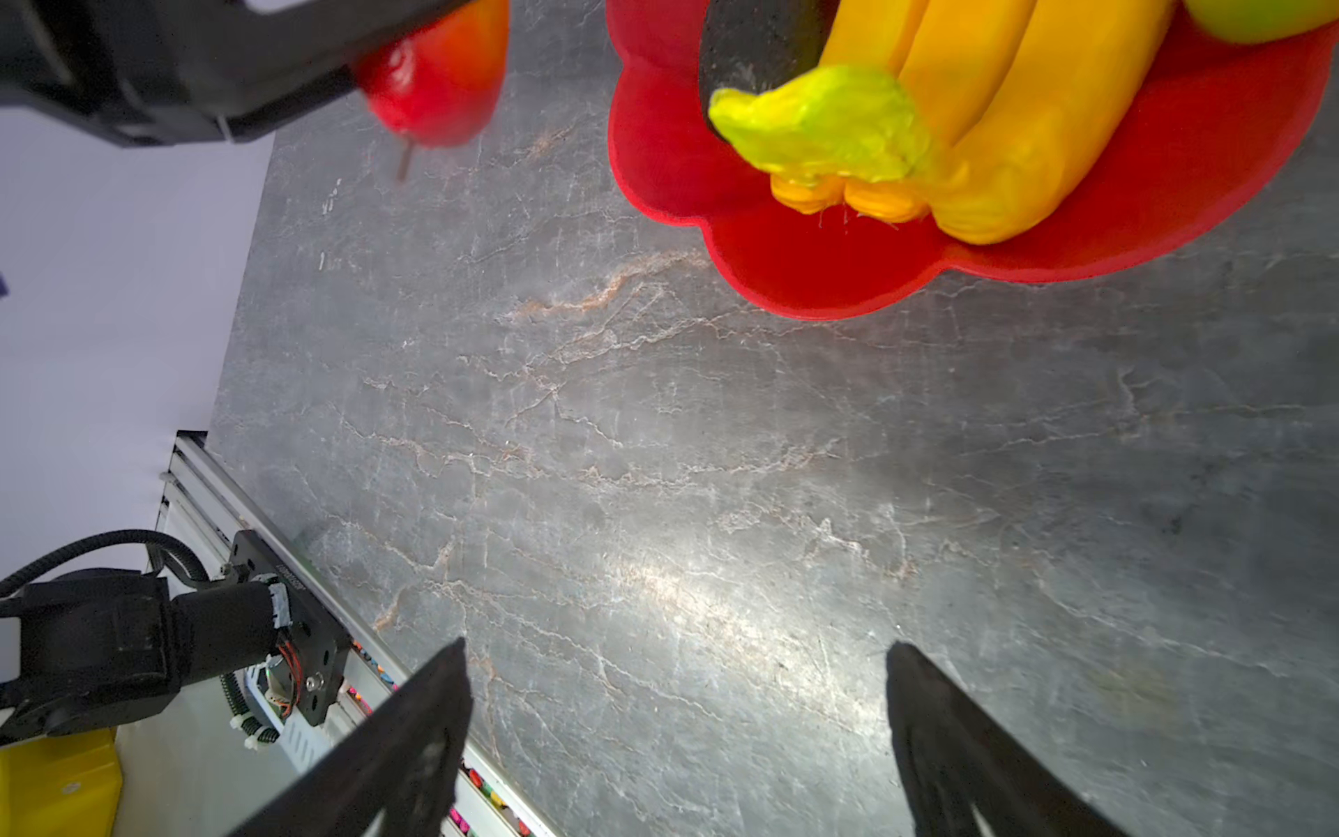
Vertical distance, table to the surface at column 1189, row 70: 0.9 inches
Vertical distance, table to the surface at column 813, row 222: 1.2 inches
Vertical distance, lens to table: 8.2 inches
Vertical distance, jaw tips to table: 4.8 inches
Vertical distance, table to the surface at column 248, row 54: 6.8 inches
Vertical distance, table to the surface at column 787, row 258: 1.7 inches
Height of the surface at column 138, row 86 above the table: 7.2 inches
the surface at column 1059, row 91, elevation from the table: 1.8 inches
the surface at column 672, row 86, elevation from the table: 1.7 inches
